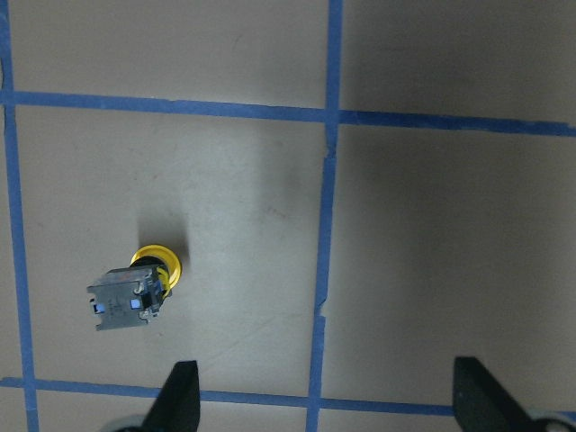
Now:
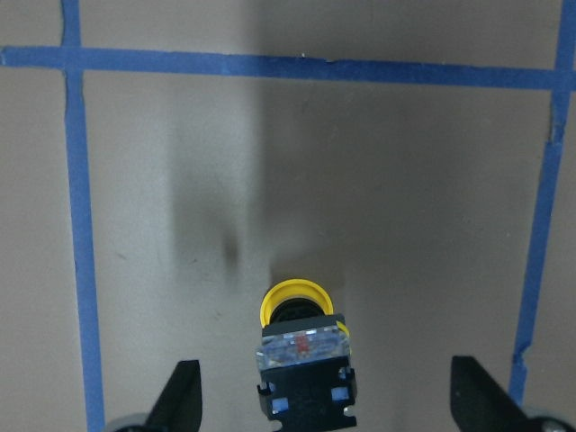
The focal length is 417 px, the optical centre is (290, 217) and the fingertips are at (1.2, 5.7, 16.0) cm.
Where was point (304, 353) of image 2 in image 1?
[118, 279]
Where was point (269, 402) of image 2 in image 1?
[94, 306]
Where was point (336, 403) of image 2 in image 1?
[134, 310]
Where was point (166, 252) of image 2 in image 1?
[69, 223]
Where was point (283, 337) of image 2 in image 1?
[117, 273]
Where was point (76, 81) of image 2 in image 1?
[11, 111]
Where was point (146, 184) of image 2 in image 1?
[55, 179]
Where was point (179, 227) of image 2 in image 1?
[77, 207]
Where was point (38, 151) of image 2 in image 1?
out of view
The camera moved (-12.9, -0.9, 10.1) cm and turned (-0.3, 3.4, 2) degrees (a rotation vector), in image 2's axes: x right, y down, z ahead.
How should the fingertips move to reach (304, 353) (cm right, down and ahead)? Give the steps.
Match in image 1: (118, 279)
Lens distortion: small
Corrected for the turn = (118, 279) rotated by (0.3, -3.4, -2) degrees = (91, 285)
Parallax in x = 91 - 304 = -213 px
Pixels from centre = 91 - 290 = -199 px
Depth = (focal length × move right - pixels from centre × move ahead) / parallax = (417 × (-12.9) - (-199) × 10.1) / (-213) = (-5379.3 - (-2009.9)) / (-213) = -3369.4 / (-213) = 15.8 cm
Right of the camera = (x - centre x) × depth / focal length = (304 - 290) × 15.8 / 417 = 0.5 cm
Down from the camera = (y - centre y) × depth / focal length = (353 - 217) × 15.8 / 417 = 5.2 cm
From the fingertips = (right, down, depth) - fingertips = (0.5, 5.2, 15.8) - (1.2, 5.7, 16.0) = (-0.7, -0.5, -0.2) cm
Is that point where the fingertips would close? yes
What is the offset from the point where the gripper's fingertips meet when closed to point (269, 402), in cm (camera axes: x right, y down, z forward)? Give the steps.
Match in image 1: (94, 306)
Lens distortion: small
Corrected for the turn = (94, 306) rotated by (0.3, -3.4, -2) degrees = (66, 314)
Parallax in x = 66 - 269 = -203 px
Pixels from centre = 66 - 290 = -224 px
Depth = (focal length × move right - pixels from centre × move ahead) / parallax = (417 × (-12.9) - (-224) × 10.1) / (-203) = (-5379.3 - (-2262.4)) / (-203) = -3116.9 / (-203) = 15.4 cm
Right of the camera = (x - centre x) × depth / focal length = (269 - 290) × 15.4 / 417 = -0.8 cm
Down from the camera = (y - centre y) × depth / focal length = (402 - 217) × 15.4 / 417 = 6.8 cm
From the fingertips = (right, down, depth) - fingertips = (-0.8, 6.8, 15.4) - (1.2, 5.7, 16.0) = (-2.0, 1.1, -0.6) cm
Is that point where the fingertips would close? maybe
